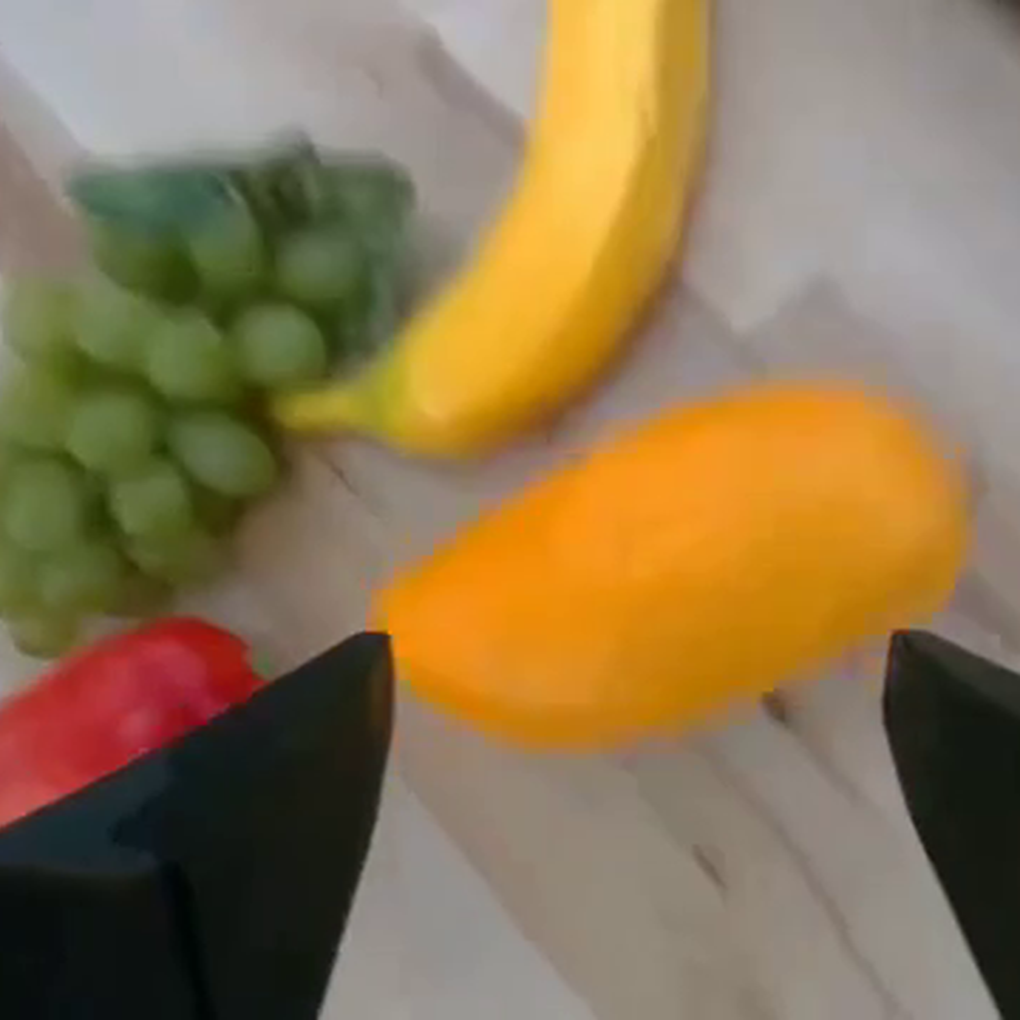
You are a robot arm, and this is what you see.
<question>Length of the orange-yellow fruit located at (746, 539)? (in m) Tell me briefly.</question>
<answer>Estimated 0.105 m.</answer>
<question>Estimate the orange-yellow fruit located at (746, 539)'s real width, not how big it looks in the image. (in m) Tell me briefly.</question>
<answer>Roughly 0.053 m.</answer>
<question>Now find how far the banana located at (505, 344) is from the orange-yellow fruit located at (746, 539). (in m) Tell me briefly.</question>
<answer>Approximately 0.070 m.</answer>
